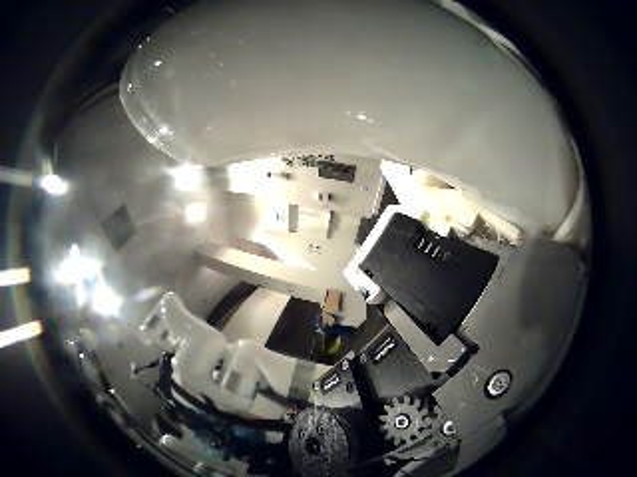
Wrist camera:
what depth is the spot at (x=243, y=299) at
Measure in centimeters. I'd estimate 408.8 centimeters.
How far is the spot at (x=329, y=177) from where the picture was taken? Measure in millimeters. Close to 2813 millimeters.
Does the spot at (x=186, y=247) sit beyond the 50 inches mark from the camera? Yes.
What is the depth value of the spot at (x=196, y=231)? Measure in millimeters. 2948 millimeters, roughly.
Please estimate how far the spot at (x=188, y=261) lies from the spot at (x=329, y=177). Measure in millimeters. The distance is about 3645 millimeters.
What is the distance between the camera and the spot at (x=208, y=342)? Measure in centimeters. Roughly 24.3 centimeters from the viewpoint.
